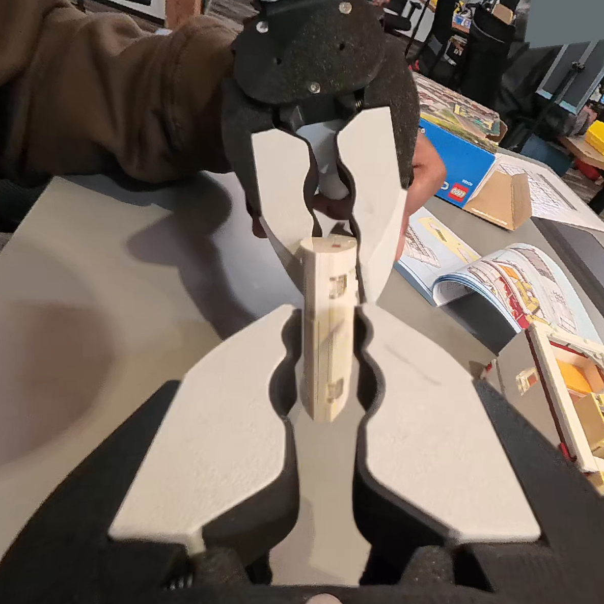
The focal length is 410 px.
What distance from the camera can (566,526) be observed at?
0.058 meters

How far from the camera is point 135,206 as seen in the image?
1.141 feet

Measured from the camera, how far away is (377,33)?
0.651 ft

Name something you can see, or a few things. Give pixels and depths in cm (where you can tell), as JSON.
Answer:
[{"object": "grey worktop", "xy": [55, 324], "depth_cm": 24.7}, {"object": "blue box", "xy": [457, 165]}, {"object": "open instruction booklet", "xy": [504, 282], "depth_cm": 34.7}]

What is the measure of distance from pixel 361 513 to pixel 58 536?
0.049 metres

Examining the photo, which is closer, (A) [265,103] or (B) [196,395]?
(B) [196,395]

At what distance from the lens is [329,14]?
20.5cm

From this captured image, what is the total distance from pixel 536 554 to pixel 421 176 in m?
0.204

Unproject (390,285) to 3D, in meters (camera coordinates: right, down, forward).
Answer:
(0.084, -0.012, 0.371)

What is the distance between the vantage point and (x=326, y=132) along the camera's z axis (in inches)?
8.72

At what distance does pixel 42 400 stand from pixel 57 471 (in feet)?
0.132

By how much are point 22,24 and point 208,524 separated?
0.368 meters

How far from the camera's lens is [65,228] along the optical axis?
1.009 feet

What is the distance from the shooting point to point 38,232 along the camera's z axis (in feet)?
0.972

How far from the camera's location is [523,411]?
24.6 centimetres

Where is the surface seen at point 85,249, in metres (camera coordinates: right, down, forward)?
(-0.145, -0.034, 0.298)
